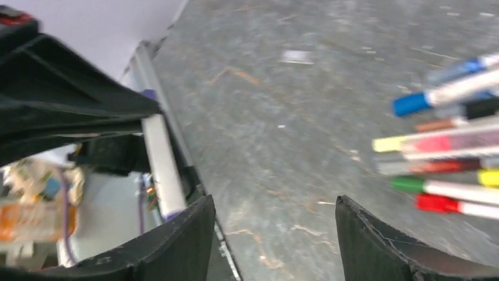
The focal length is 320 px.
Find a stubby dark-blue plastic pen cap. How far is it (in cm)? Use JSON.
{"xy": [412, 103], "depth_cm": 27.7}
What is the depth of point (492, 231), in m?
0.238
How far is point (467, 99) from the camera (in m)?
0.251
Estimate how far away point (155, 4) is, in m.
0.640
